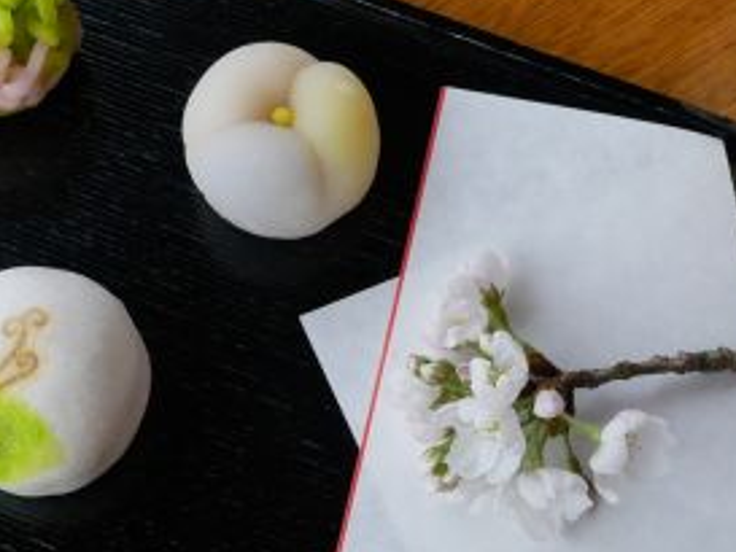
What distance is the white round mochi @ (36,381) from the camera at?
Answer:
Around 45.9 cm.
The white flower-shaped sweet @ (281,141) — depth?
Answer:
Around 48.7 cm.
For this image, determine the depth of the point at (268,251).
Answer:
Around 50.0 cm.
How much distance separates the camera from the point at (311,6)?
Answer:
Around 52.3 cm.
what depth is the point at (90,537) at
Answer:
Around 46.8 cm.
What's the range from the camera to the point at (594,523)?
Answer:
Around 47.6 cm.
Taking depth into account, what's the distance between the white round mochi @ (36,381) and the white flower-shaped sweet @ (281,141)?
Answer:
Around 7.7 cm.
